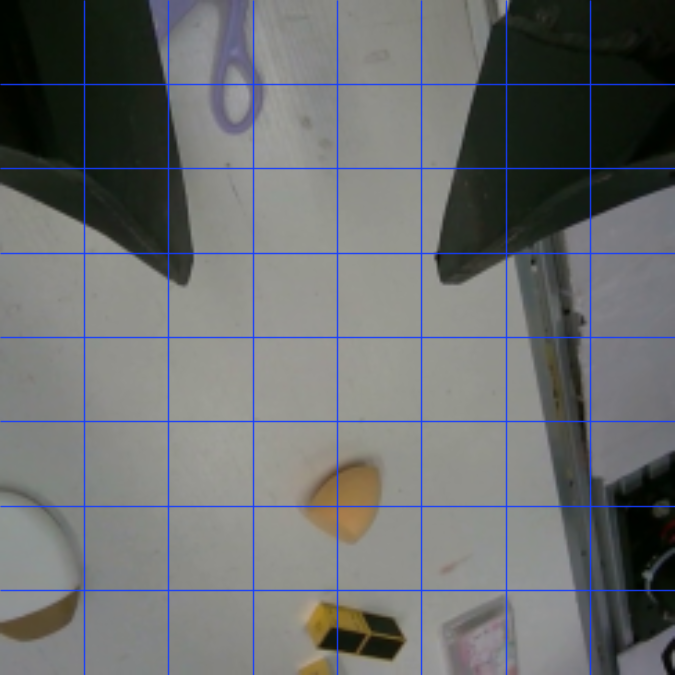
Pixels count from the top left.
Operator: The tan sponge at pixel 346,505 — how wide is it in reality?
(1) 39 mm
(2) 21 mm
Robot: 1
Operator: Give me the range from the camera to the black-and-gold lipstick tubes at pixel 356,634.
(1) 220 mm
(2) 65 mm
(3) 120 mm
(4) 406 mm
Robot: 4
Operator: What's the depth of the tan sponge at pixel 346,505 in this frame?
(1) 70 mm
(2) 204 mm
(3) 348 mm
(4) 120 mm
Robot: 3
